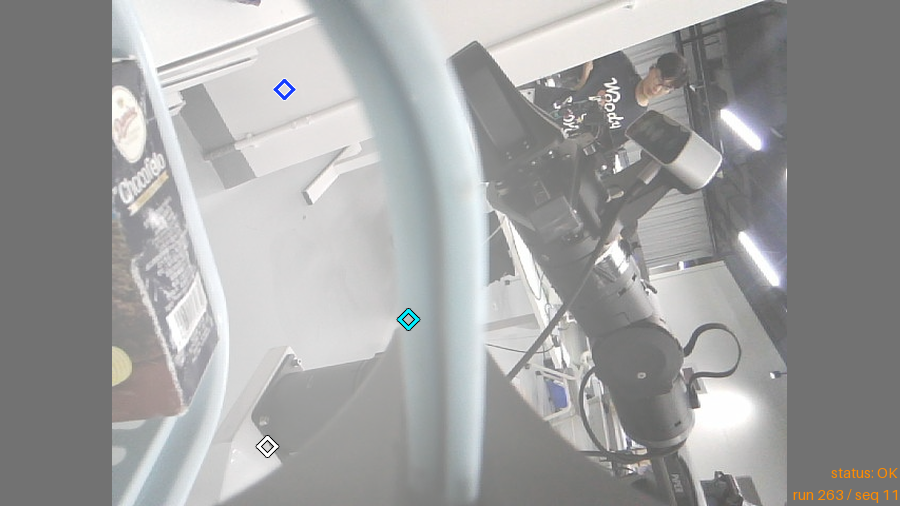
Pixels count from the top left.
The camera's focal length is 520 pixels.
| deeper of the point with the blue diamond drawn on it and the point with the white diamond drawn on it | the point with the blue diamond drawn on it |
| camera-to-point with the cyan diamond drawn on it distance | 76 mm |
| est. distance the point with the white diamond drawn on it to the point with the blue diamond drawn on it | 1176 mm |
